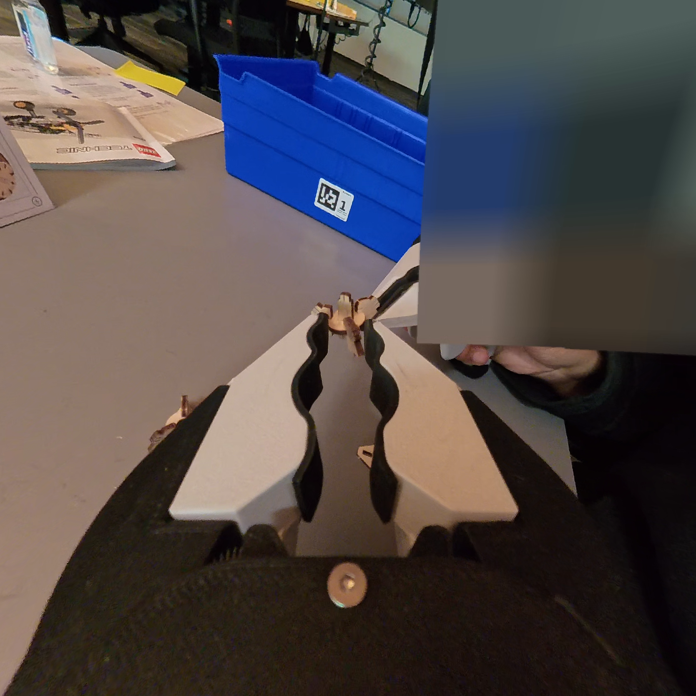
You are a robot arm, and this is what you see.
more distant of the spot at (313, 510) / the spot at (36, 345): spot at (36, 345)
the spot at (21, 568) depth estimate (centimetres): 12.8
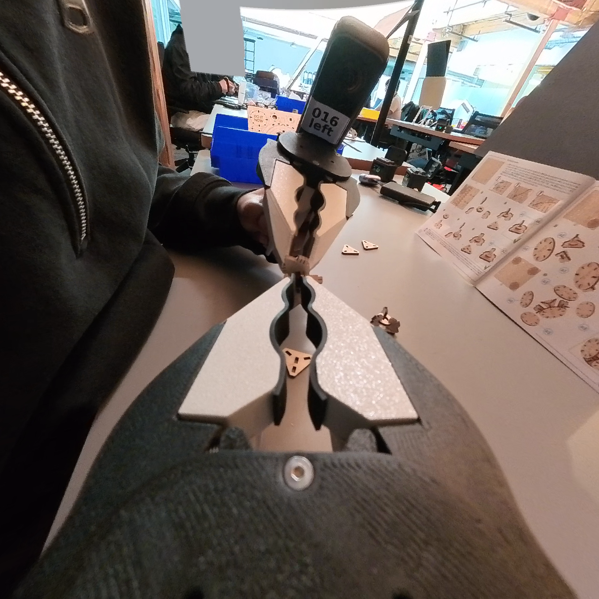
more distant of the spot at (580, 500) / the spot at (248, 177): spot at (248, 177)
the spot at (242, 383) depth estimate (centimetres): 7.2
